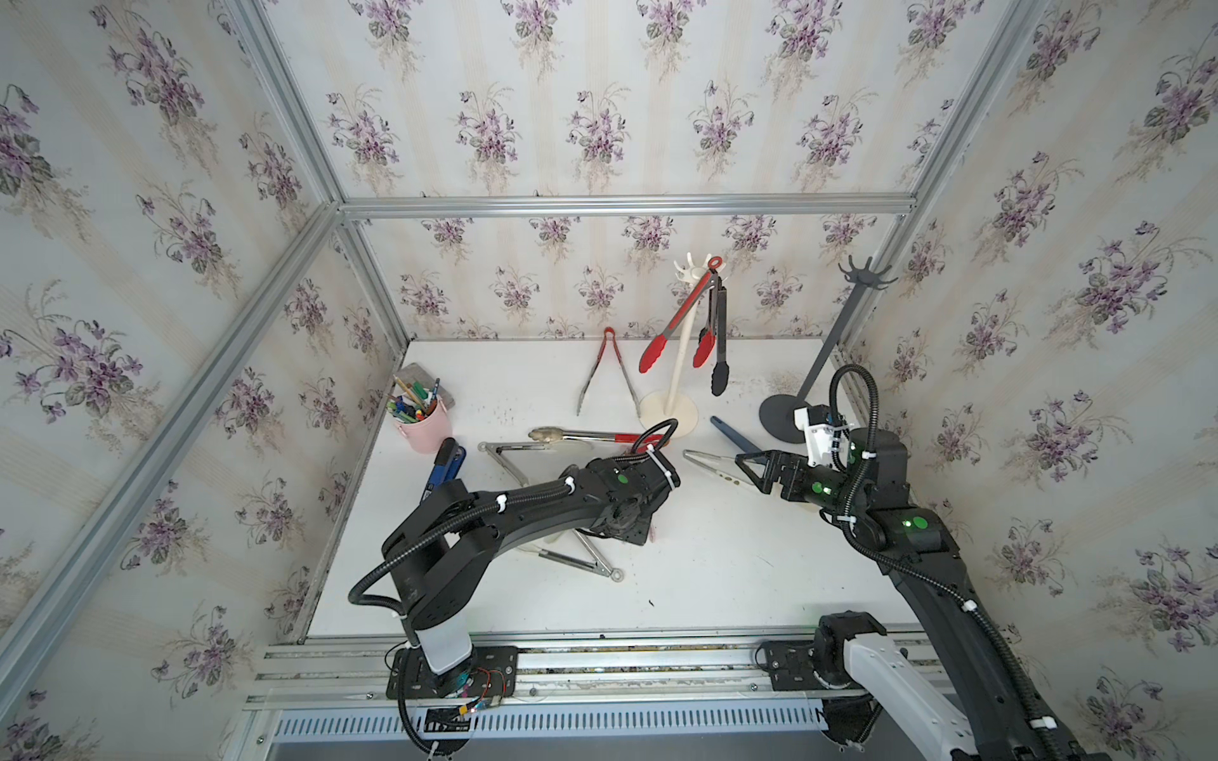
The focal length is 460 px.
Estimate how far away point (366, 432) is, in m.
1.10
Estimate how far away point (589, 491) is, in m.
0.58
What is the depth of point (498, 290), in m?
1.16
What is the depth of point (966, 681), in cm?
44.5
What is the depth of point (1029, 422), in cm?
74.8
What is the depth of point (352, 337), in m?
1.05
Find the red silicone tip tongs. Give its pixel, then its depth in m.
(655, 346), 0.839 m
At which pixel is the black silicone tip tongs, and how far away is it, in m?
(720, 375), 0.877 m
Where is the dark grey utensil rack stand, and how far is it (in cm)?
(778, 410), 110.0 cm
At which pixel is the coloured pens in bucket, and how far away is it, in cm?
(413, 402), 97.6 cm
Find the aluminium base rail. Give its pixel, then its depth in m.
(705, 684), 0.739 m
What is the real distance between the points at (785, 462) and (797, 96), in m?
0.67
